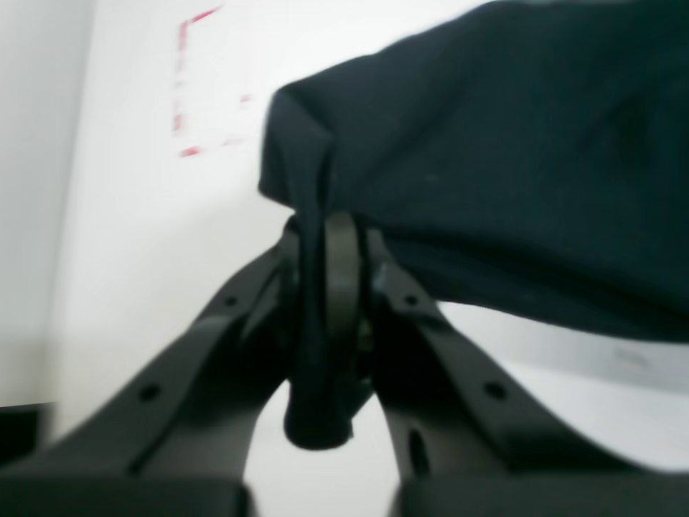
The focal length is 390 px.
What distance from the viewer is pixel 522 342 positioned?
20.8 cm

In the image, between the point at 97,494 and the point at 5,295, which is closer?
the point at 97,494

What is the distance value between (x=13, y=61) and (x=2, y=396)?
1.327 ft

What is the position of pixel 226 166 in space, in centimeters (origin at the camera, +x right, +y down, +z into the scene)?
(-10.6, -8.2, 34.6)

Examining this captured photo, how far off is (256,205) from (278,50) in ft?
0.48

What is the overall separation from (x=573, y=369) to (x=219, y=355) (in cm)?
18.7

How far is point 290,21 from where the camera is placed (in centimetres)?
34.9

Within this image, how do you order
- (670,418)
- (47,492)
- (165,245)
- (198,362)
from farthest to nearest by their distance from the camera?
(165,245) > (670,418) > (198,362) > (47,492)

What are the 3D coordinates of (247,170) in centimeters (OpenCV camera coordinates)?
(-8.3, -7.5, 33.3)

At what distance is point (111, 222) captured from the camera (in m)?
0.41

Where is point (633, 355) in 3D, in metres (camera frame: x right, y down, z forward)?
(0.133, 0.045, 0.184)

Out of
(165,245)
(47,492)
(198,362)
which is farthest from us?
(165,245)

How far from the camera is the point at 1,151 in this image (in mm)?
438

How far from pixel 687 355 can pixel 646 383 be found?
0.79 inches

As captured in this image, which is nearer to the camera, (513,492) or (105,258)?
(513,492)

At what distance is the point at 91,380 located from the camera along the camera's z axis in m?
0.36

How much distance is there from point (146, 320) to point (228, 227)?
121 millimetres

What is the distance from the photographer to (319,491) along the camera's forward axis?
242 mm

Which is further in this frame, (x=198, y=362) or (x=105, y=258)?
(x=105, y=258)

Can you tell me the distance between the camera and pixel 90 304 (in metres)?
0.39

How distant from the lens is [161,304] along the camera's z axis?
34.6 centimetres

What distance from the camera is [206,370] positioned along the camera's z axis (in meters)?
0.07

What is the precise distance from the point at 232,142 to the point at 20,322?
371mm
